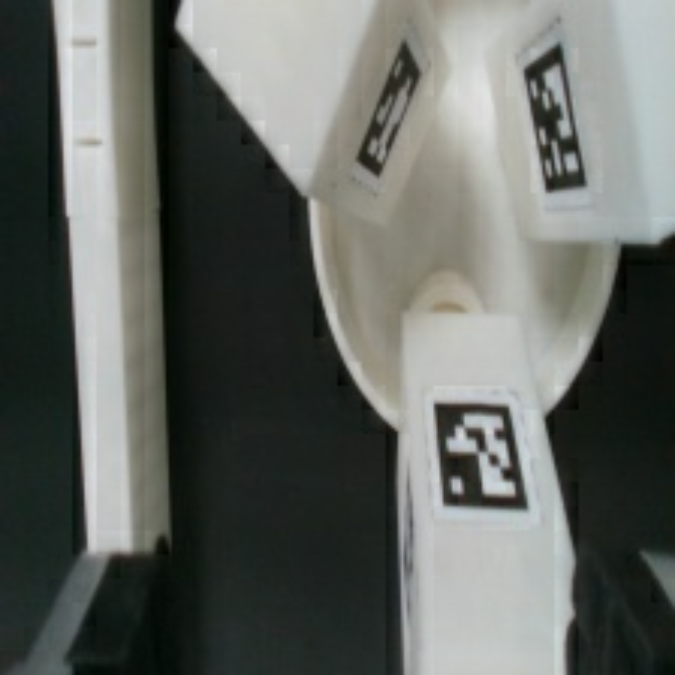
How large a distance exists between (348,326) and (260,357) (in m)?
0.050

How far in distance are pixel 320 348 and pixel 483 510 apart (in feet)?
0.330

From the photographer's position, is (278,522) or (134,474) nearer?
(134,474)

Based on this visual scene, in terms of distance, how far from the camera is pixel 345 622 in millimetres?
214

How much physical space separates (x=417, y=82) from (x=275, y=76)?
0.159ft

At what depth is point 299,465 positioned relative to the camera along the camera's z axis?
209mm

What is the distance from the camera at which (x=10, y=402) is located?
23.1cm

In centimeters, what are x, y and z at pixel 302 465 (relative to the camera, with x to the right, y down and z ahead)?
(-1.7, 3.3, 20.9)

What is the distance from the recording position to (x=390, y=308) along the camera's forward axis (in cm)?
18.5

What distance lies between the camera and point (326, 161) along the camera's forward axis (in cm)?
10.5

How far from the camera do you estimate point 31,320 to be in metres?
0.223

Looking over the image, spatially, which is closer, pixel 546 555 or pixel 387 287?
pixel 546 555

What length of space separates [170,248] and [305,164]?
12.5 centimetres

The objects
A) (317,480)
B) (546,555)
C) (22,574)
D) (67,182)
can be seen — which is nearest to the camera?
(546,555)

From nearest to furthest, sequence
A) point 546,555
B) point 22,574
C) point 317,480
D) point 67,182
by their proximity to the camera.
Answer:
point 546,555, point 67,182, point 317,480, point 22,574

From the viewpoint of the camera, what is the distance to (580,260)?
171 millimetres

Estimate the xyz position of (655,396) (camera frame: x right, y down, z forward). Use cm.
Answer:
(12.0, 1.4, 18.2)

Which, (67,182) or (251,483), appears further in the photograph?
(251,483)

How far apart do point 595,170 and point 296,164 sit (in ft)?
0.218

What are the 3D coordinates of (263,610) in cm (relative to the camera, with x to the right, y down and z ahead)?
(-3.6, 7.3, 22.1)

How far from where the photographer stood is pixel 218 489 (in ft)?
0.713

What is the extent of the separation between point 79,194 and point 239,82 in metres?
0.106

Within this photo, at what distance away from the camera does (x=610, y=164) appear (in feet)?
0.331
